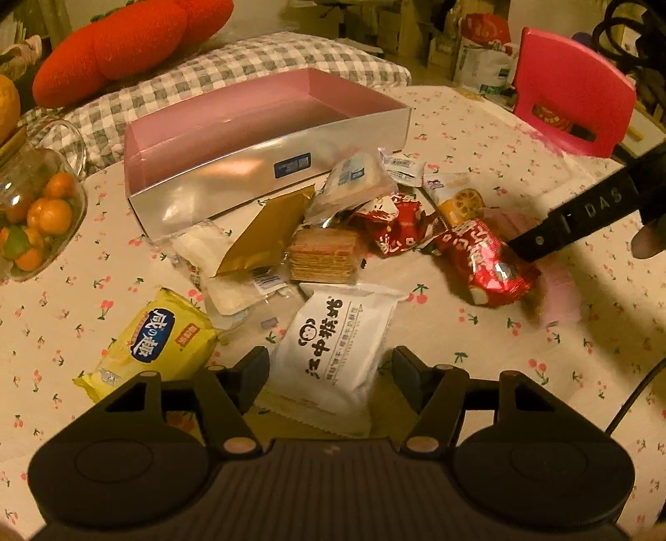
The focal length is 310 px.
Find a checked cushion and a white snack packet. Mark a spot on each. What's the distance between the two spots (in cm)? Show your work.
Checked cushion: pixel (233, 67), depth ≈ 32.8 cm
White snack packet: pixel (333, 350), depth ≈ 15.1 cm
Gap in the image plane ≈ 35.0 cm
Depth gap = 32.8 − 15.1 = 17.7 cm
Total distance = √(gap in the image plane² + depth gap²) = √(35.0² + 17.7²) = 39.2 cm
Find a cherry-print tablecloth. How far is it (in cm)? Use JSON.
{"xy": [479, 125], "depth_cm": 34.9}
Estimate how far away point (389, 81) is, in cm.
42.4
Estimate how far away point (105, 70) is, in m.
0.25
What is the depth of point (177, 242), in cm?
19.8
